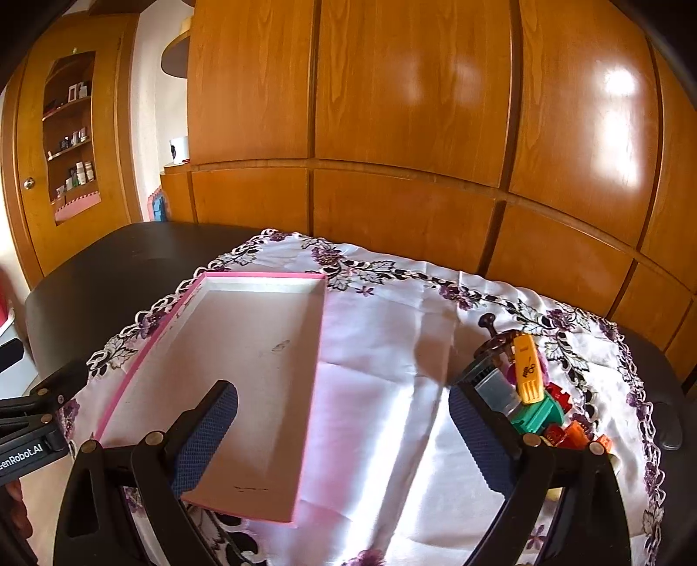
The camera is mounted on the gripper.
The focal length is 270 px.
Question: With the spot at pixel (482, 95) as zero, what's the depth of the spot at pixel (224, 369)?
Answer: -5.5 centimeters.

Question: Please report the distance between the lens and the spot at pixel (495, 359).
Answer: 26.0 centimeters.

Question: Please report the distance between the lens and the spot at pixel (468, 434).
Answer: 8.5 centimeters.

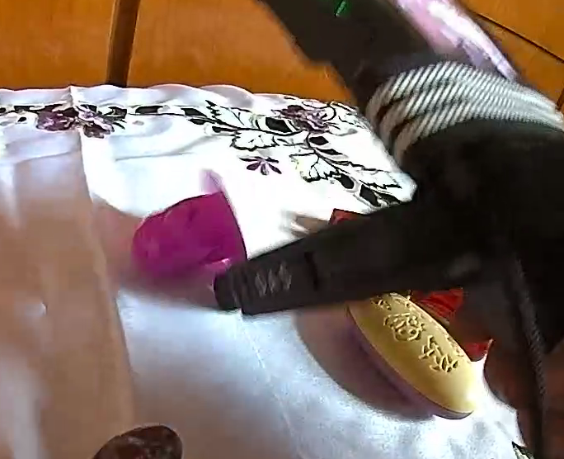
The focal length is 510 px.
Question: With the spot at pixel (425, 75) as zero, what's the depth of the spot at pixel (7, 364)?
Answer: 5.6 centimeters.

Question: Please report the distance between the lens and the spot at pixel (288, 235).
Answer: 30.2 centimeters.

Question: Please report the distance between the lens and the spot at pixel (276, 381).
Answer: 19.6 centimeters.

